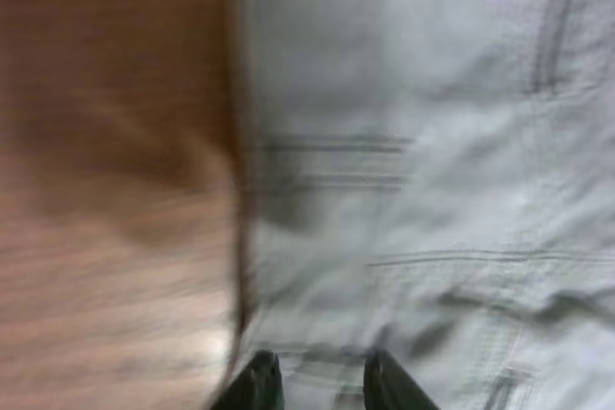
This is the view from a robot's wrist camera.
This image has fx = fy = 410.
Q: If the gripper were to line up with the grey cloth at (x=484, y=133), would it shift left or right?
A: Right!
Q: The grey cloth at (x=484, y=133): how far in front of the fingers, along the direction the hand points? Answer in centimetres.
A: Roughly 8.4 cm ahead of the tips.
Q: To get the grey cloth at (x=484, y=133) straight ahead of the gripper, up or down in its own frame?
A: Go up.
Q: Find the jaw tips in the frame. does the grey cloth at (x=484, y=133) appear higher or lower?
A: In the frame, the grey cloth at (x=484, y=133) appears higher than the jaw tips.
